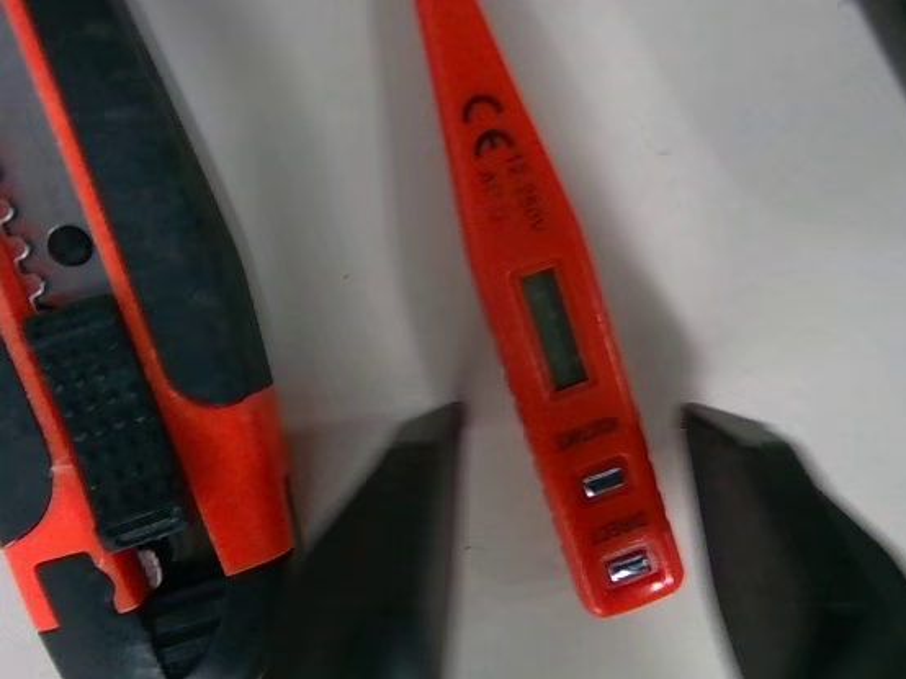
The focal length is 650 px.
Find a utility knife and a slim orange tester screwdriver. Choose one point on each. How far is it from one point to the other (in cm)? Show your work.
Utility knife: pixel (138, 391), depth ≈ 8.3 cm
Slim orange tester screwdriver: pixel (550, 326), depth ≈ 9.3 cm
Difference across the image ≈ 5.4 cm
Depth difference = 9.3 − 8.3 = 1.0 cm
Distance = √(difference across the image² + depth difference²) = √(5.4² + 1.0²) = 5.5 cm
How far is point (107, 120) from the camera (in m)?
0.081
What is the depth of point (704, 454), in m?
0.102
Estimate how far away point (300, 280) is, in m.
0.097
